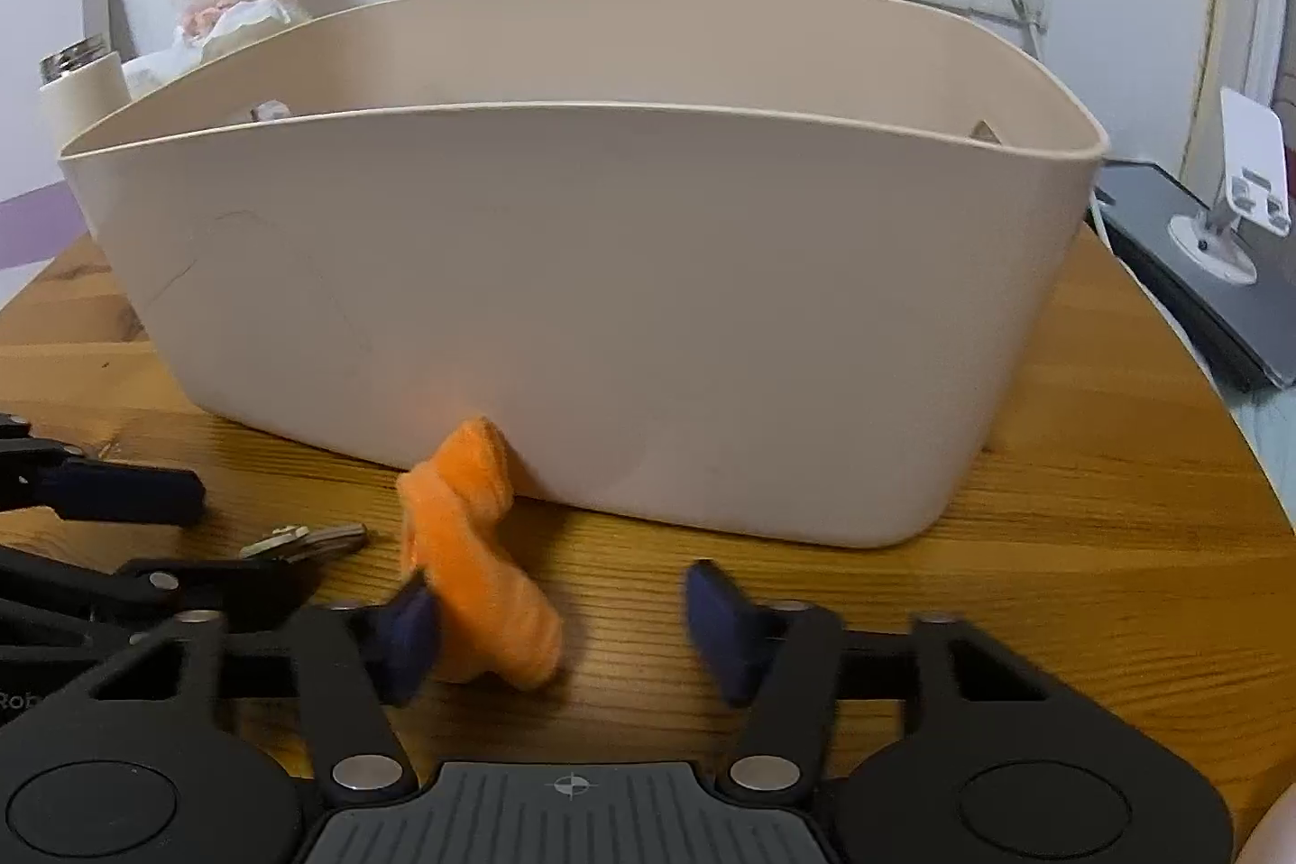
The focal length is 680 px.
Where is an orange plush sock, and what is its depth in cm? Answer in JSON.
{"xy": [477, 563], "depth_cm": 13.3}
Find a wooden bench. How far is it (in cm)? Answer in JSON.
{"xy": [1024, 509], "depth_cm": 17.4}
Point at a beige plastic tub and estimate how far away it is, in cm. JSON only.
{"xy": [575, 294], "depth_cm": 12.5}
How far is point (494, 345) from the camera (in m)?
0.143
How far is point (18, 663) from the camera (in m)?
0.081
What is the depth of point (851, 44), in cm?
23.0
